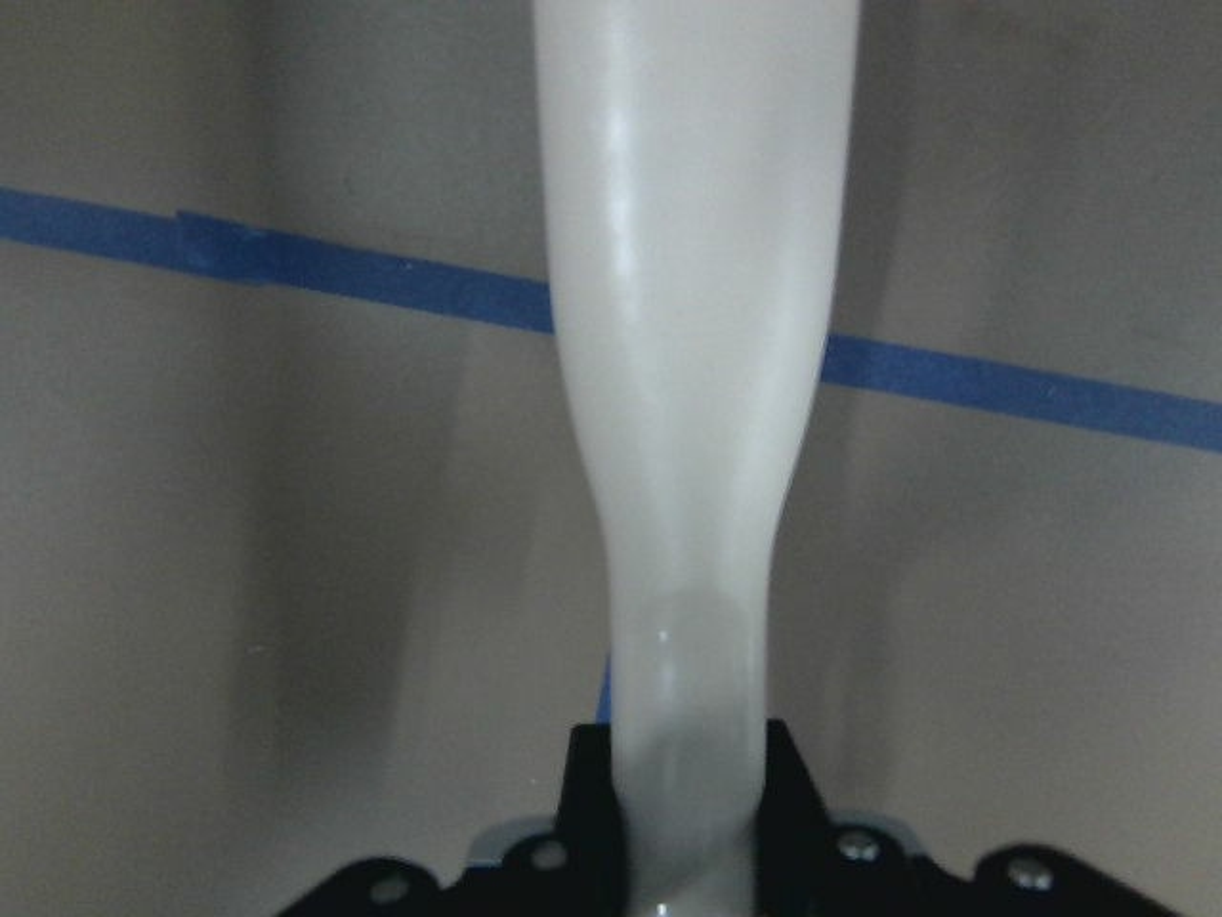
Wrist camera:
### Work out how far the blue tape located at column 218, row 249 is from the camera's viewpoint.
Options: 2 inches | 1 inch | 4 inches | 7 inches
7 inches

